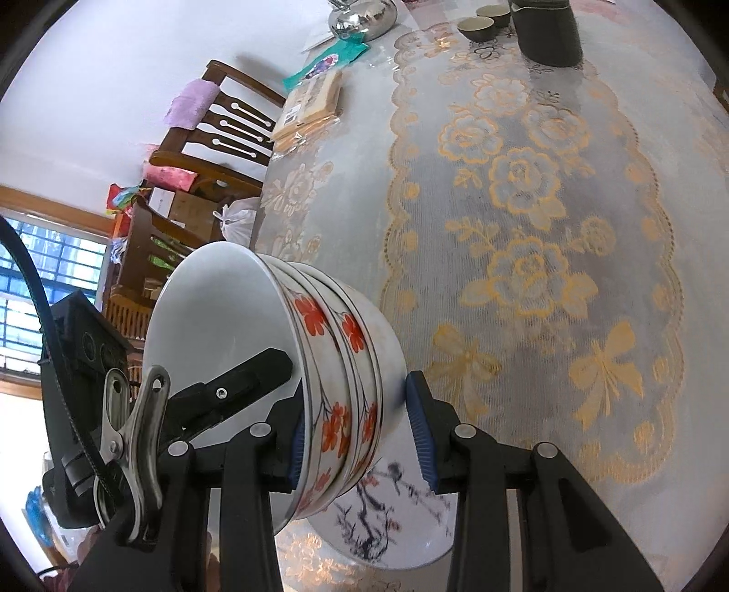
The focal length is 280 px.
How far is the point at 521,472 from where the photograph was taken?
6.1 cm

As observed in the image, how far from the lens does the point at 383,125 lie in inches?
12.63

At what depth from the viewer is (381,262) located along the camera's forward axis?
0.287 metres

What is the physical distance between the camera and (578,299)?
0.179 metres

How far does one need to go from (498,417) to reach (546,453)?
0.517ft

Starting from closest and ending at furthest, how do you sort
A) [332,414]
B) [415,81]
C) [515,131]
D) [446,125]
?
[332,414], [515,131], [446,125], [415,81]

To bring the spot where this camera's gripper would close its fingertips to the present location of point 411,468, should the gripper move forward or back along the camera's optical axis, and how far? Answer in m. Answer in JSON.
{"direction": "forward", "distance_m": 0.078}

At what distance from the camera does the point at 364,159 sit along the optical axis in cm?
32.6

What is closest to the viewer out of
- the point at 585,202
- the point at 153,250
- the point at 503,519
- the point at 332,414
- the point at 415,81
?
the point at 503,519

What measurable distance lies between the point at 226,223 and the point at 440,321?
4.608 feet

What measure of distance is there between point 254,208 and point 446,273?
4.601ft

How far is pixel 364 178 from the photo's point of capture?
321 mm

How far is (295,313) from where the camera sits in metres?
0.081

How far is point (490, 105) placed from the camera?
0.240m

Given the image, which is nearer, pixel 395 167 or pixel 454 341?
pixel 454 341

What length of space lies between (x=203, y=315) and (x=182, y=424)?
66 millimetres

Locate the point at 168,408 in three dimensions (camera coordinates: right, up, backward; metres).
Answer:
(-0.074, -0.039, -0.081)

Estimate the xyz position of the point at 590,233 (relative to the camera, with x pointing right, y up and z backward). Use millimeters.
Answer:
(192, 62, -177)

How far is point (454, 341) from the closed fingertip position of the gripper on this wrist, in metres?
0.129

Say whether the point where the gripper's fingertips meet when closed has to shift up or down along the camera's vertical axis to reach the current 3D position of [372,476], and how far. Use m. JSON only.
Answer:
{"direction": "down", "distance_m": 0.120}

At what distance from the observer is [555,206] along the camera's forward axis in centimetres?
19.7

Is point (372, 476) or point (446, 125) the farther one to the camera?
point (446, 125)

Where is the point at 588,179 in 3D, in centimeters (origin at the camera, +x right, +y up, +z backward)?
(20.7, 11.7, -17.8)

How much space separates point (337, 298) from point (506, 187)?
0.215 m

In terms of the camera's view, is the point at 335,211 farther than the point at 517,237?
Yes

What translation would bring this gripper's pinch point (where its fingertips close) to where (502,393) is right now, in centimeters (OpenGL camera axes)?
(11.1, -3.5, -7.4)

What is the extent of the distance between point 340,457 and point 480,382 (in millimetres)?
169
